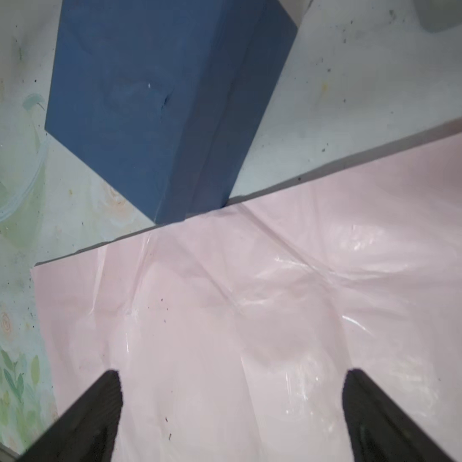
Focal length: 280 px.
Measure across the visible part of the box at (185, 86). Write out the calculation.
Physical size ~ 14.9 cm
Endpoints: (53, 68), (269, 98)
Size in the image = sqrt((269 - 53)**2 + (98 - 68)**2) = 218 px
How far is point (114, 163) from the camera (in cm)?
17.7
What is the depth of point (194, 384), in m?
0.26
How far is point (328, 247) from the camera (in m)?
0.19
